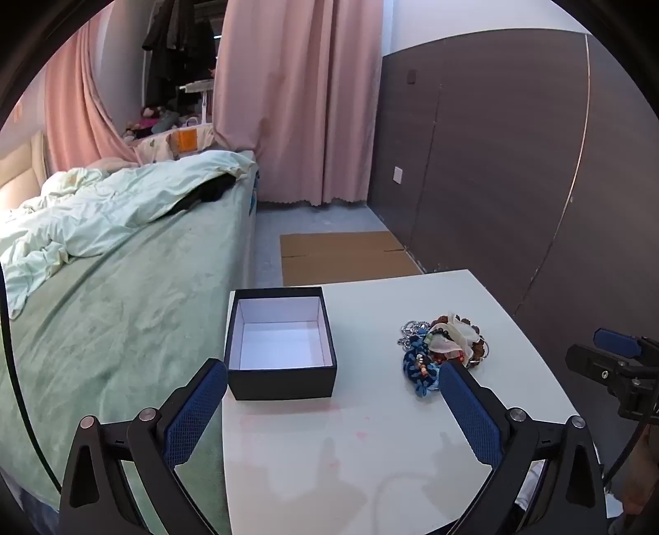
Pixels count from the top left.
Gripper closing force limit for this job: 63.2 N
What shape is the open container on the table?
Rectangular, like a box
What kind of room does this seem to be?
It looks like a bedroom, with a bed beside a white table.
distance camera the dark panelled wall at (515,165)
No need to be exact.
58 centimetres
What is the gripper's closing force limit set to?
63.2 N
Which sits in front relative to the camera, the point at (337,101) or the point at (394,394)?
The point at (394,394)
How much distance separates the camera from the point at (376,398)? No need to be exact.
25 centimetres
does the camera sit more than 70 centimetres from the open black box at (280,346)
Nope
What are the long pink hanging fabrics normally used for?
They are curtains, used to cover an opening or screen off part of a room.
